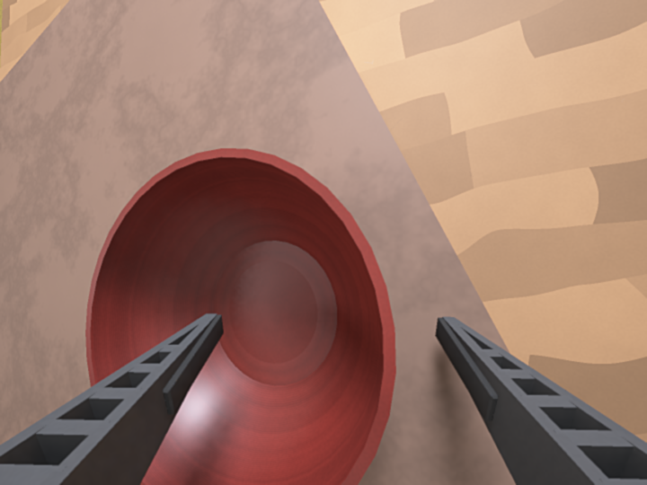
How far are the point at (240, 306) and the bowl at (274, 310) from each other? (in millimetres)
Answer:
19 mm.
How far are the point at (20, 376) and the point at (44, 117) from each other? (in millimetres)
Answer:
198 mm.
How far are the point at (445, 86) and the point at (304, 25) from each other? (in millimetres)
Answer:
79 mm.
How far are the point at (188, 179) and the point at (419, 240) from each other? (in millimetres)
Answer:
93 mm.
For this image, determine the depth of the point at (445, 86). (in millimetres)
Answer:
111 mm.
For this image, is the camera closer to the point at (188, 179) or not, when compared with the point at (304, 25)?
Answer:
Yes.
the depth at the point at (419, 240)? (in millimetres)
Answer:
110 mm.
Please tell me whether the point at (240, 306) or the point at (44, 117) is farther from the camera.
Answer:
The point at (44, 117).
